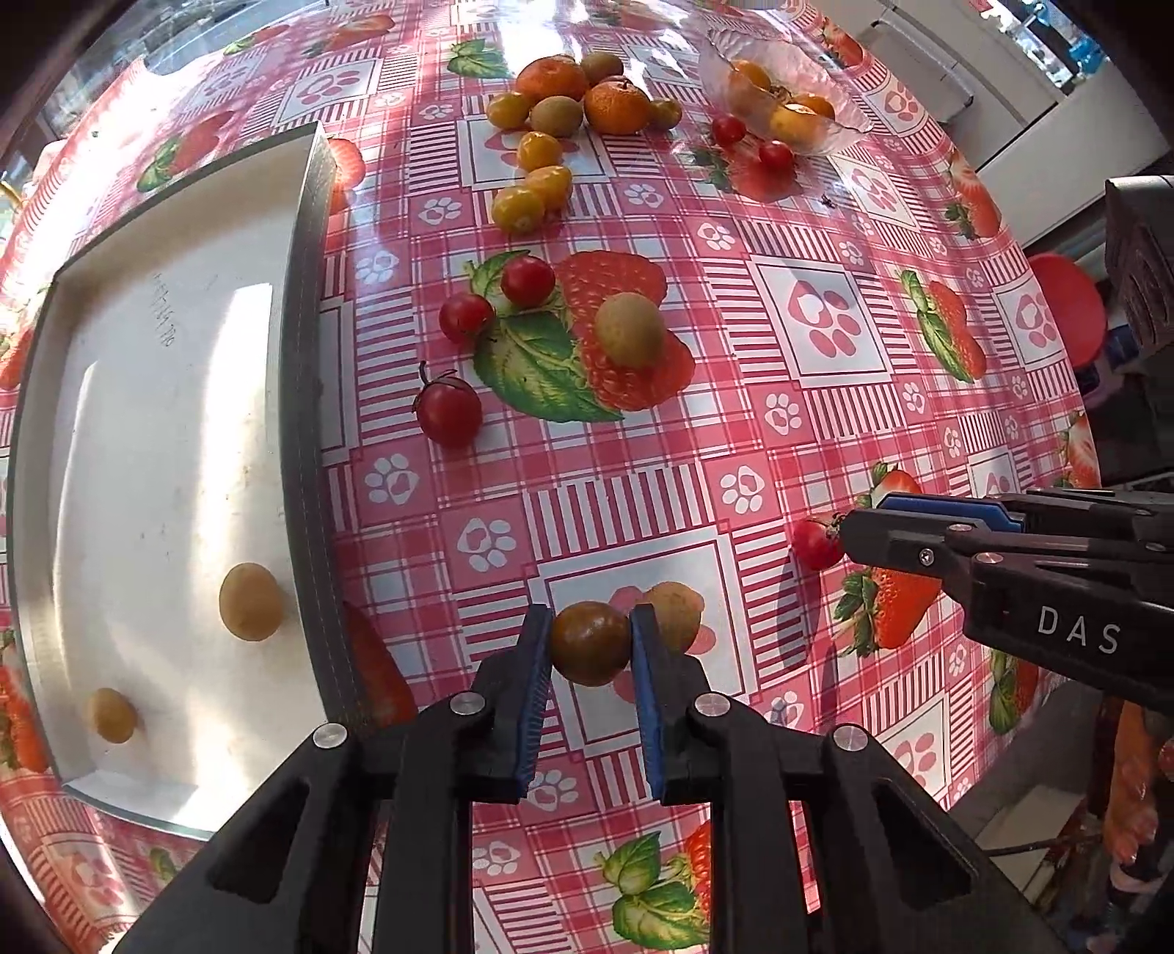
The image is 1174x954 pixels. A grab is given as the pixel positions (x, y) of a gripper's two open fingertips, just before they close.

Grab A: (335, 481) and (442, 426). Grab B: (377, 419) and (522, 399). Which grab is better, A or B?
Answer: B

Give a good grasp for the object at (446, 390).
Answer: [[395, 445], [508, 396]]

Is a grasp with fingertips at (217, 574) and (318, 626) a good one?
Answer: No

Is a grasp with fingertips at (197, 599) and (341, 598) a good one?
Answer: No

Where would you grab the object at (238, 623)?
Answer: [[260, 688], [272, 506]]

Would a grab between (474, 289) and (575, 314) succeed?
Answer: No

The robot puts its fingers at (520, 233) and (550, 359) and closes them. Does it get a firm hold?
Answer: No

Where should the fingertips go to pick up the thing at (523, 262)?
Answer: [[495, 272], [564, 307]]

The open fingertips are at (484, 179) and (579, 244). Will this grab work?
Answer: Yes

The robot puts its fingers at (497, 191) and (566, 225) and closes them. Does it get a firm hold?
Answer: Yes

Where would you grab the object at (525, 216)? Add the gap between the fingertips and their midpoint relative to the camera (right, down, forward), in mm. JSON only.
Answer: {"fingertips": [[495, 188], [570, 230]], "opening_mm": 44, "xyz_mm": [-27, -131, 171]}

